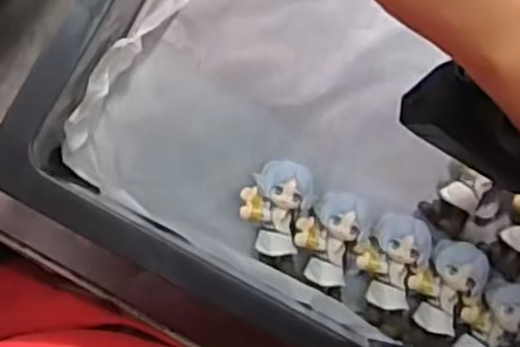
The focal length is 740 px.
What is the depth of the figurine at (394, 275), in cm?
40.4
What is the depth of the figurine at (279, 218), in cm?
40.3
